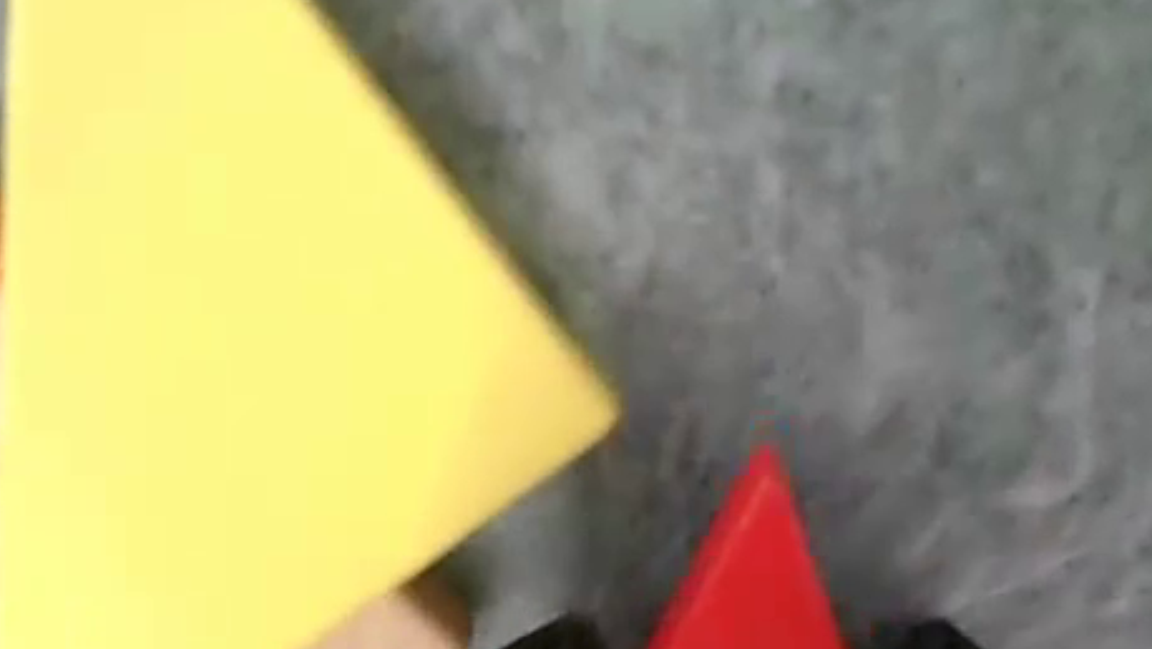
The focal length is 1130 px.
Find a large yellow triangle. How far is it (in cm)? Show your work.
Location: (220, 353)
Edges: (1, 366), (604, 385)
Apparent size = sqrt((604 - 1)**2 + (385 - 366)**2) = 603 px
Physical size ~ 4.8 cm
Distance from the camera = focal length * physical size / apparent size = 1130 * 4.8 / 603 = 9.0 cm
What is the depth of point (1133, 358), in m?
0.105
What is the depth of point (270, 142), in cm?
8.7
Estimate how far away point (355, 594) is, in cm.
9.9
